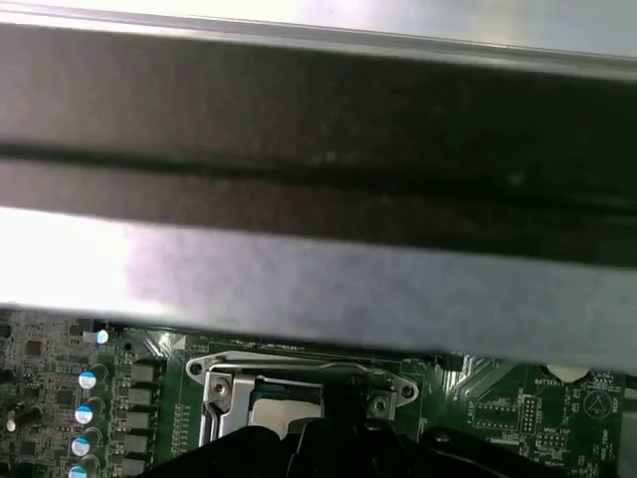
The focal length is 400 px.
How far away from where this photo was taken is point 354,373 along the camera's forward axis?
17.1cm

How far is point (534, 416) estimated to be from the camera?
0.17 metres

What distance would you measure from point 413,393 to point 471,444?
0.243 feet

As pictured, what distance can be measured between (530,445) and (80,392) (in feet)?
0.67

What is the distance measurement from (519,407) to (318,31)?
0.20m

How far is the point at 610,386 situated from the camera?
174 mm

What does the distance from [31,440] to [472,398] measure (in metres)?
0.20

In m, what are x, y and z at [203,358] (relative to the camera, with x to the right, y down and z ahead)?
(-0.051, 0.050, 0.175)

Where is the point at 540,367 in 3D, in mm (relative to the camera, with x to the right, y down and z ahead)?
(99, 55, 174)

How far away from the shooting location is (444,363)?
174 mm

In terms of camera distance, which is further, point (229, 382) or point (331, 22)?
point (331, 22)

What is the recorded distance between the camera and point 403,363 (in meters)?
0.17

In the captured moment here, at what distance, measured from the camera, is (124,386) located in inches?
6.95

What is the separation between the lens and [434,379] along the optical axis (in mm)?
175

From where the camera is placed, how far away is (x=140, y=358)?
17.7 cm

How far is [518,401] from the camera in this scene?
174 millimetres

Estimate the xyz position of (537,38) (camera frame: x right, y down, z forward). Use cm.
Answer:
(10.9, -10.2, 19.3)

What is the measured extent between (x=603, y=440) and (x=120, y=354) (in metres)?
0.22

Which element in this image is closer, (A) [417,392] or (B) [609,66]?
(A) [417,392]

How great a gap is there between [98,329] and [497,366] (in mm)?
179
